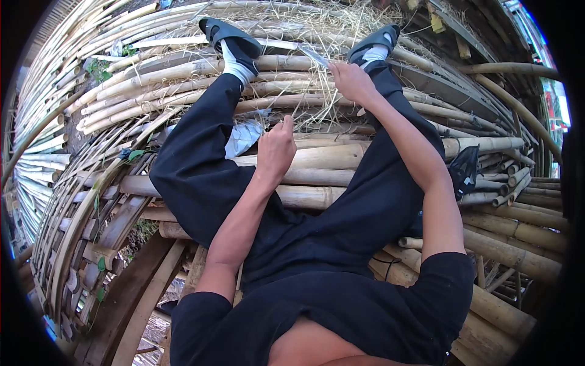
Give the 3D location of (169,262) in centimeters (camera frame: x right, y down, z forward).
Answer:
(-40.0, 29.1, 48.4)

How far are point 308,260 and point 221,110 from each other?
1.333 ft

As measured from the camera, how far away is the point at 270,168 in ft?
1.14

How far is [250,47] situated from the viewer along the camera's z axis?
20.04 inches

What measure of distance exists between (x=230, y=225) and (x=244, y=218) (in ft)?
0.11

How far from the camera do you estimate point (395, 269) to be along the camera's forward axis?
1.730 ft

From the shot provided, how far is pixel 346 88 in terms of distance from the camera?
0.36m

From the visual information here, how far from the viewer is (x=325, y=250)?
0.39m

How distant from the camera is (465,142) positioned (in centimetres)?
49.2

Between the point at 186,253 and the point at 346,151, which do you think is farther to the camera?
the point at 186,253

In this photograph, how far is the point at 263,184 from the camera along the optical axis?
1.135 feet

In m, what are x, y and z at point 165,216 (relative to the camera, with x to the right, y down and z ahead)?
(-0.406, 0.136, 0.508)

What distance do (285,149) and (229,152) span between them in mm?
312

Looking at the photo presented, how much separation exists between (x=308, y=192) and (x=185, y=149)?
0.30 meters

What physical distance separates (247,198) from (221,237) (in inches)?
3.74

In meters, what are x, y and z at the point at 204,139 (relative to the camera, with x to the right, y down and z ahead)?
(-0.183, -0.078, 0.371)

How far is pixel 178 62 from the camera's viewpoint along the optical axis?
0.58 meters

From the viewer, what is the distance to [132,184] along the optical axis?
0.39 m

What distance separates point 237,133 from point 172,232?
40.1 centimetres
